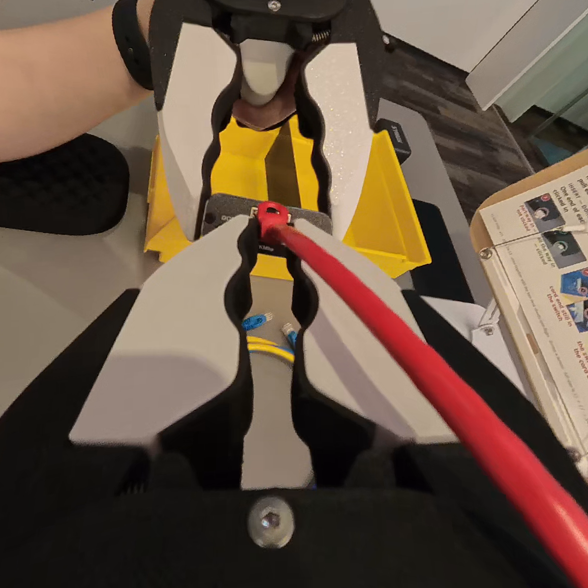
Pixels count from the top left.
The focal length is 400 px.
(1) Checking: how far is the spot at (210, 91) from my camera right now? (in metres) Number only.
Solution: 0.156
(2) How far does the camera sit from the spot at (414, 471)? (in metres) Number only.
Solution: 0.065
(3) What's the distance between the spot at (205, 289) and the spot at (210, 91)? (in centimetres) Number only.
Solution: 10.4
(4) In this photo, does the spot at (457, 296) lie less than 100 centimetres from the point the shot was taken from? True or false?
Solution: true
